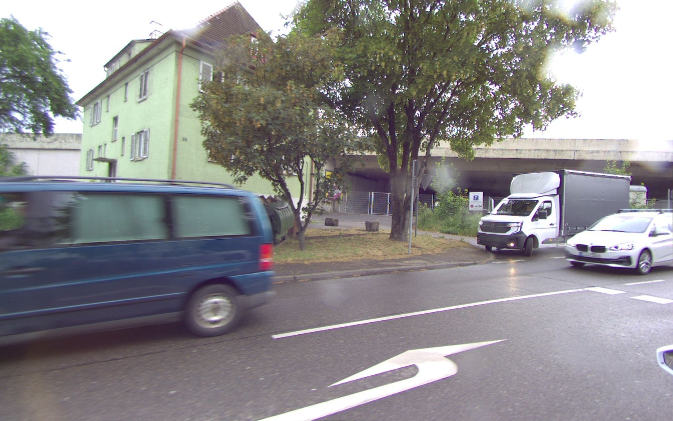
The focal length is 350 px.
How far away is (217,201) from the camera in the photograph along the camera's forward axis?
4.42 metres

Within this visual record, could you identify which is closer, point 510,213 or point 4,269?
point 4,269

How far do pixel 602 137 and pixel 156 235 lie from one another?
36.6 m

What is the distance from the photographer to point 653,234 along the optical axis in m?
9.47

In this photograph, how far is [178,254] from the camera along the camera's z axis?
4.06 metres

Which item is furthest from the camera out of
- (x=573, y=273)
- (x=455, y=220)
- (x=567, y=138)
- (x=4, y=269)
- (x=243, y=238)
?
(x=567, y=138)

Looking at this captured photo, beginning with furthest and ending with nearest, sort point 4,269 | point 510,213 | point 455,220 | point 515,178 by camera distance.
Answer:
point 455,220 → point 515,178 → point 510,213 → point 4,269

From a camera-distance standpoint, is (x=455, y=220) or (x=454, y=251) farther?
(x=455, y=220)

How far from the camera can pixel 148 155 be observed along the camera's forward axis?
16.0m

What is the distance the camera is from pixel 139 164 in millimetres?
16692

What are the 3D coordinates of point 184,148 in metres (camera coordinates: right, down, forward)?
(-6.83, -2.72, 15.21)

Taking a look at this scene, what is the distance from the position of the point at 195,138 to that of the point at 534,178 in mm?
14645

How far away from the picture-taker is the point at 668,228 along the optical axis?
9650mm

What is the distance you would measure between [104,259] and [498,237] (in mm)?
12668

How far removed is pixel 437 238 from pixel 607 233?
598 centimetres

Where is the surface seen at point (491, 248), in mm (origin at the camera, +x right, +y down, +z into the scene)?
(5990, 1332, 13597)

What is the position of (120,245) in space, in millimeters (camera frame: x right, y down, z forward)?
(-2411, 345, 3813)

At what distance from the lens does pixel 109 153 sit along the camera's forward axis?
20036 millimetres

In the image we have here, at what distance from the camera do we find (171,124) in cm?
1475

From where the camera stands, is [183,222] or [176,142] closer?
[183,222]

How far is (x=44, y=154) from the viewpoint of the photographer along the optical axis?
40.6m

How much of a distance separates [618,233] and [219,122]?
1122 cm

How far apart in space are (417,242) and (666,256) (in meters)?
7.18
